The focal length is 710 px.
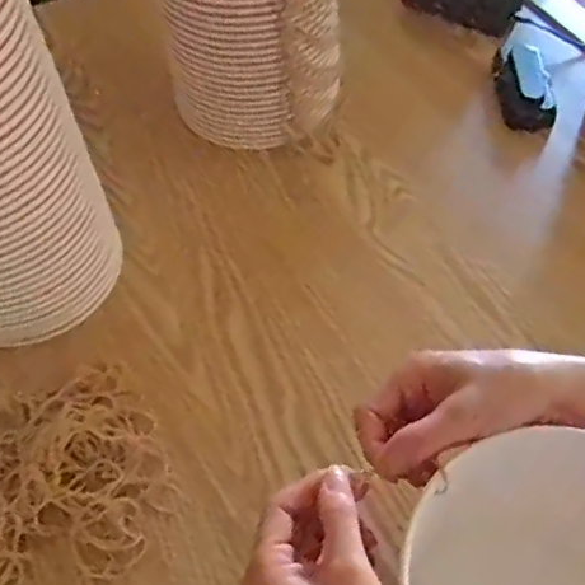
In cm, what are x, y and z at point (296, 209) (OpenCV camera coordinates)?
(0.5, -7.5, 65.7)

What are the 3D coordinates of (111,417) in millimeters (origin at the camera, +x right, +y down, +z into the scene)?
(-133, 93, 530)

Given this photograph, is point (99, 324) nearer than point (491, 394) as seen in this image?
No

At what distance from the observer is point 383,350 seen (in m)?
0.569

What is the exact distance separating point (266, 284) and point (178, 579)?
25.1cm

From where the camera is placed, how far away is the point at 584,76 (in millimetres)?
734

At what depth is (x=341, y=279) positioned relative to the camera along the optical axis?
0.612 metres

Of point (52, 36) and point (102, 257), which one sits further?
point (52, 36)

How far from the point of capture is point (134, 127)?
2.390 ft

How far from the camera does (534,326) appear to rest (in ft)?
1.898

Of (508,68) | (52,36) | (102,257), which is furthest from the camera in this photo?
(52,36)

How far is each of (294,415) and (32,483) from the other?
18.8 centimetres

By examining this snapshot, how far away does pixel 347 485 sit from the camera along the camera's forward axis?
36.3cm

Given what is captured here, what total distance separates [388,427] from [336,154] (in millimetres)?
357

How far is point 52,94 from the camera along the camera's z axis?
1.601 feet

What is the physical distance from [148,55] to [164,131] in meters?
0.119

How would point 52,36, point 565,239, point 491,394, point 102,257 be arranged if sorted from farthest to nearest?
point 52,36, point 565,239, point 102,257, point 491,394

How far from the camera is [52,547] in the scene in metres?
0.479

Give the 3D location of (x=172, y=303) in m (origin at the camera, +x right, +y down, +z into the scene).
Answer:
(-0.100, 0.010, 0.607)

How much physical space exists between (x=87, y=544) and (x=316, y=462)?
0.539 ft

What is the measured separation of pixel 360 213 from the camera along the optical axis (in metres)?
0.642

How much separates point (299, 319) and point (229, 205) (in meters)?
0.143

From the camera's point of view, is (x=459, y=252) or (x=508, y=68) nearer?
(x=459, y=252)
